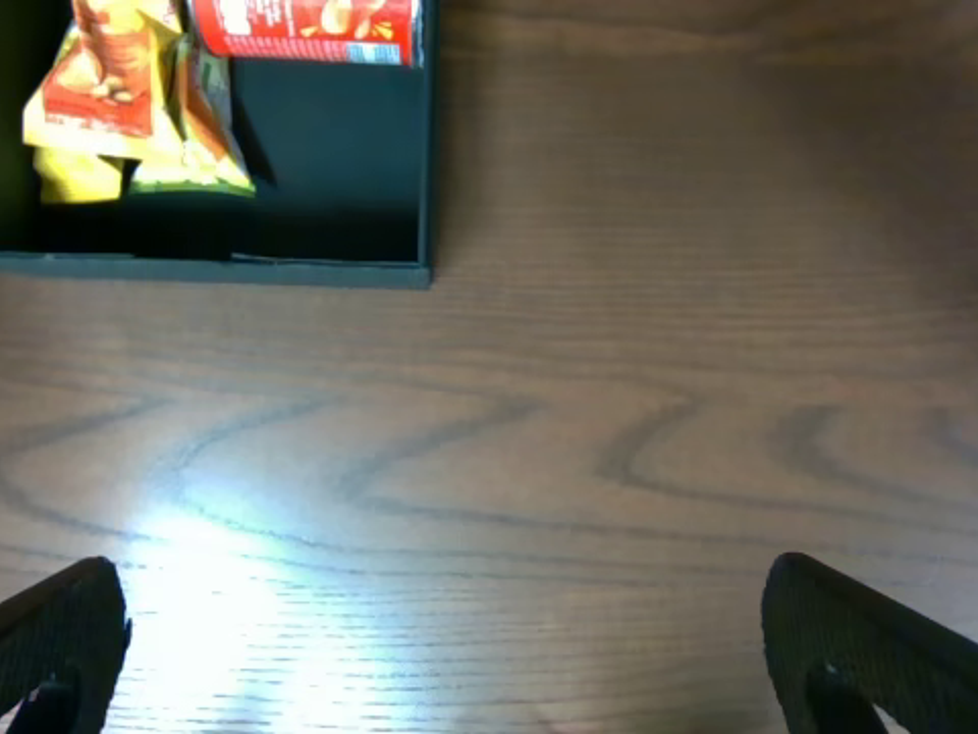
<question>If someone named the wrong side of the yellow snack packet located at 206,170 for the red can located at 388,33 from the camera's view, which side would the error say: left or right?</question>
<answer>Left</answer>
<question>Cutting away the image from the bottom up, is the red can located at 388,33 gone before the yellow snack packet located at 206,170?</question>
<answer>No</answer>
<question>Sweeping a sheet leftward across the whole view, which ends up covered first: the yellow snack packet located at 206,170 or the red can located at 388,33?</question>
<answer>The red can</answer>
